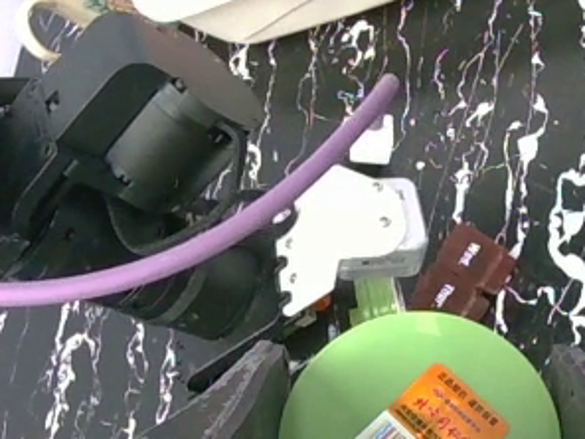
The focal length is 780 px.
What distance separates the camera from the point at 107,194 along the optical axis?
32.0 cm

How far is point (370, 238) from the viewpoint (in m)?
0.34

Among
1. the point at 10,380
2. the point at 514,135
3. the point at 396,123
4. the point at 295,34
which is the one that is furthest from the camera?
the point at 10,380

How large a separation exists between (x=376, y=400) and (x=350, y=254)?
0.691 feet

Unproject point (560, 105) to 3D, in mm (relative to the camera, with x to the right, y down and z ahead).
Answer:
(164, -70, 459)

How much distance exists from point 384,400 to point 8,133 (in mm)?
232

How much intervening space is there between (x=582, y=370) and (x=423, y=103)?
43.0cm

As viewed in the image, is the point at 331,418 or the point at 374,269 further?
the point at 374,269

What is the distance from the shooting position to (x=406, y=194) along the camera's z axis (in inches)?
13.52

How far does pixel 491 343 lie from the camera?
0.434 ft

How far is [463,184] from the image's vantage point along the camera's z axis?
48.8cm

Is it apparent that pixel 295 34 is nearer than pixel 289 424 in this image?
No

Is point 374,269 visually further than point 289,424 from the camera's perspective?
Yes

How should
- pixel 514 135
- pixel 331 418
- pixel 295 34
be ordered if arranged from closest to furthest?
pixel 331 418, pixel 514 135, pixel 295 34

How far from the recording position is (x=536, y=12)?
495 mm

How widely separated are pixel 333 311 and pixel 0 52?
78.1cm

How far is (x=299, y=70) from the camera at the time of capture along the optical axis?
25.10 inches

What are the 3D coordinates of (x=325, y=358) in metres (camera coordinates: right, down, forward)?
(0.006, 0.025, 0.137)

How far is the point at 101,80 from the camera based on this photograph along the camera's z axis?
28.5 centimetres

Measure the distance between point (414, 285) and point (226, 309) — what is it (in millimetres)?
160

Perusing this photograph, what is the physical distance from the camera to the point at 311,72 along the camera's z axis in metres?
0.63

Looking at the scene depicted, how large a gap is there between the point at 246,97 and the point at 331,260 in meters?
0.08

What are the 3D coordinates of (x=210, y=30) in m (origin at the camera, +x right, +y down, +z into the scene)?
(-0.063, -0.151, 0.653)
